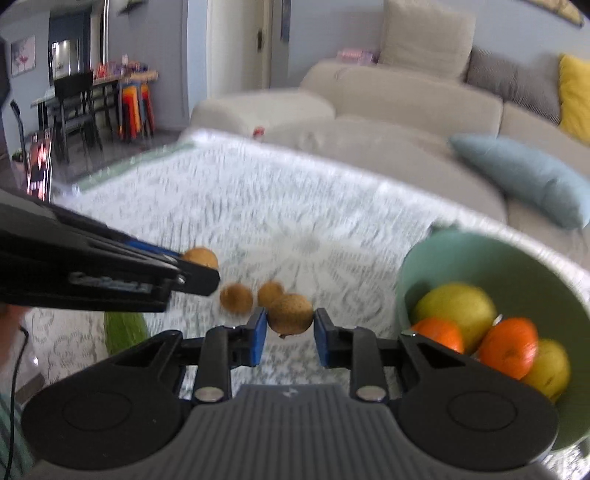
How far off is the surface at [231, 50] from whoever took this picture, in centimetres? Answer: 215.6cm from the camera.
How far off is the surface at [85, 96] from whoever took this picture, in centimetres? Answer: 205.9cm from the camera.
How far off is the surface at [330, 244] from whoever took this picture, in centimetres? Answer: 31.6cm from the camera.
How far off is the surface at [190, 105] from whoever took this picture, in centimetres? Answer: 206.7cm from the camera.
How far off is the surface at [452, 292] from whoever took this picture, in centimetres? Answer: 17.4cm from the camera.
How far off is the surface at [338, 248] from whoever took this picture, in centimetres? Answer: 31.1cm from the camera.
